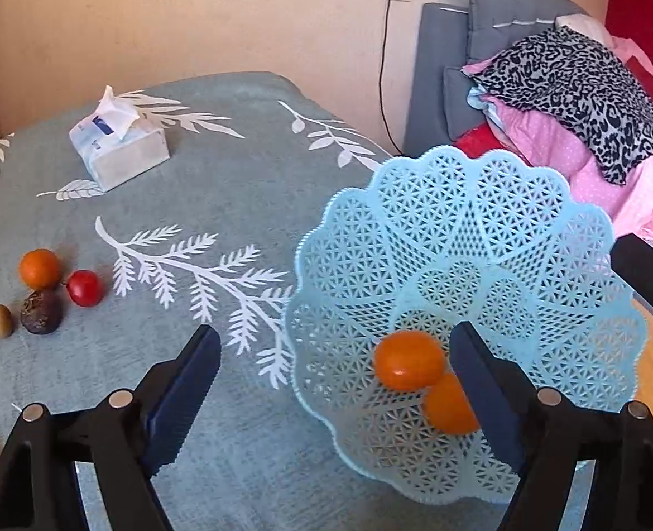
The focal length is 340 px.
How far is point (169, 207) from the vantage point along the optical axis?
301mm

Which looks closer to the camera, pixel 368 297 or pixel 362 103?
pixel 368 297

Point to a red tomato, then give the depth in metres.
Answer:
[83, 288], 0.210 metres

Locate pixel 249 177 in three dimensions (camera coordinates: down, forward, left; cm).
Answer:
(-8.9, 33.8, 7.9)

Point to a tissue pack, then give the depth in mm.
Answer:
(117,146), 295 mm

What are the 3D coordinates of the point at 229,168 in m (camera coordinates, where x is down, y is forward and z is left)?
(-0.102, 0.347, 0.104)

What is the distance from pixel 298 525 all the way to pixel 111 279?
0.224 meters

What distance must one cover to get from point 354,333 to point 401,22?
1.477 meters

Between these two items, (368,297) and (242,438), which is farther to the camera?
(368,297)

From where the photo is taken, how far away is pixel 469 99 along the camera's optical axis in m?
1.234

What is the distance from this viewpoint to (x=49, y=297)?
0.202m

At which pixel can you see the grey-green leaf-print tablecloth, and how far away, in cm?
(203, 180), 33.2 cm

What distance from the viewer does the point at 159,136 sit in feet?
1.080

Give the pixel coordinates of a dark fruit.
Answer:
(42, 312)

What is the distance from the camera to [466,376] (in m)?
0.096

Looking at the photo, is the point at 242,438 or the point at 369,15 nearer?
the point at 242,438

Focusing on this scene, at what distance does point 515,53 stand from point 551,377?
1.508 meters

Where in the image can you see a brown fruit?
(0, 320)

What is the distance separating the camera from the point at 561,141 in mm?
933

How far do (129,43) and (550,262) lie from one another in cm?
118.6

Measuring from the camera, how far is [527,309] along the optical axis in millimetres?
214

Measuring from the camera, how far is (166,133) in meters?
0.392

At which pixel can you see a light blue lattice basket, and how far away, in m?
(478, 230), 0.233 m
